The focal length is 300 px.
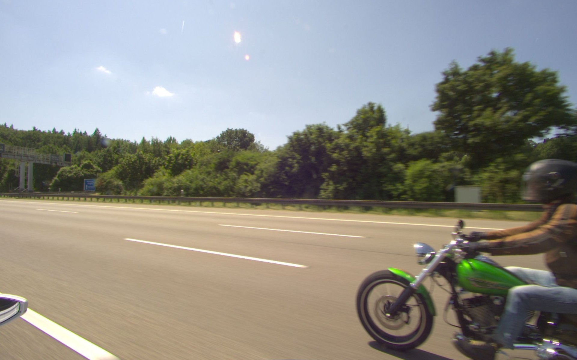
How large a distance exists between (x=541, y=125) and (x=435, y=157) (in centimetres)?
625

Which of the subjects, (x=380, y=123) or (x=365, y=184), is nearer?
(x=365, y=184)

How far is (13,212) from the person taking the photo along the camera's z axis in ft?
57.7

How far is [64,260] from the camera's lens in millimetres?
6131

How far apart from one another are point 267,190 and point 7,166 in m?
82.1

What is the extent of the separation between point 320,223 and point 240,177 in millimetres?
18977

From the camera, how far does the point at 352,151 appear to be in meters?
22.4

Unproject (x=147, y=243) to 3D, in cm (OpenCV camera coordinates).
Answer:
(-378, 150, 790)

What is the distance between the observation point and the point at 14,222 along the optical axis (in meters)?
12.9

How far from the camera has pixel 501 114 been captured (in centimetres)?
1929

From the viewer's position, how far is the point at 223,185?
30.3 meters

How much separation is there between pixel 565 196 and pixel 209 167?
30.1 metres

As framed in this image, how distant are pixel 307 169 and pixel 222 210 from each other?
988 cm

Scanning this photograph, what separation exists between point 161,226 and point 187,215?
4357 mm

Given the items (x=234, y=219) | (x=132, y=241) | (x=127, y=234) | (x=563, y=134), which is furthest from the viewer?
(x=563, y=134)

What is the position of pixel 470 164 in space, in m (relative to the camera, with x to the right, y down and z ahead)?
(13.37, -1.49, 21.73)

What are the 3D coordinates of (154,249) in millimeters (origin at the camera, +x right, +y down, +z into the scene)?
(-3253, 1495, 7138)

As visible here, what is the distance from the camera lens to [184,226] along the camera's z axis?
11278 mm

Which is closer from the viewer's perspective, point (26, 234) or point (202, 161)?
point (26, 234)

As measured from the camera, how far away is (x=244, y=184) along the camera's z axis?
91.3 feet

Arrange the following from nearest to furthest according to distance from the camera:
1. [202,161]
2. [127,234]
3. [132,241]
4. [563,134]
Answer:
1. [132,241]
2. [127,234]
3. [563,134]
4. [202,161]

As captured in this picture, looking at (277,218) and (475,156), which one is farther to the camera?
(475,156)

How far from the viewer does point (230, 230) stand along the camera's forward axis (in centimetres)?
1035
